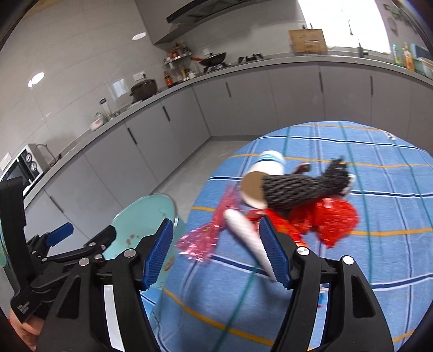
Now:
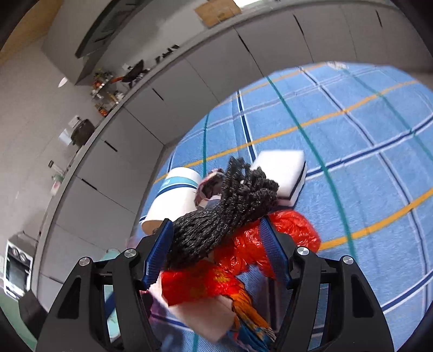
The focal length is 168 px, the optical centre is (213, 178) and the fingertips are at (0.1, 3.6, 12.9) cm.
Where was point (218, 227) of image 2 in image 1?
[321, 188]
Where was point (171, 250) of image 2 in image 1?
[290, 190]
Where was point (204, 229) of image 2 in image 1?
[313, 185]
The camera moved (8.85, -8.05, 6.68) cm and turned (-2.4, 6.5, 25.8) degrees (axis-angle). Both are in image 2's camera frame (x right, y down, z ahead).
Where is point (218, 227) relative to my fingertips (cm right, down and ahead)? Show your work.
In image 1: (321, 188)
Lens distortion: too large to triangulate
Depth by eye ~ 11.7 cm
Right of the camera = (x - centre x) * depth / focal length = (218 - 213) * 11.7 / 168 = 0.3 cm
Down from the camera = (y - centre y) * depth / focal length = (227 - 178) * 11.7 / 168 = 3.4 cm
Offset = (right, down, depth) - fingertips = (0.3, 3.4, 11.7) - (0.1, 3.6, 12.9) = (0.2, -0.2, -1.2) cm
Between the fingers? yes
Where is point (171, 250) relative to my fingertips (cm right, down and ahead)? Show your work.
In image 1: (290, 190)
Lens distortion: too large to triangulate
Depth by eye ~ 11.5 cm
Right of the camera ~ -3.2 cm
Down from the camera ~ 5.4 cm
Offset = (right, down, depth) - fingertips = (-3.2, 5.4, 11.5) - (0.1, 3.6, 12.9) = (-3.3, 1.8, -1.4) cm
Between the fingers? maybe
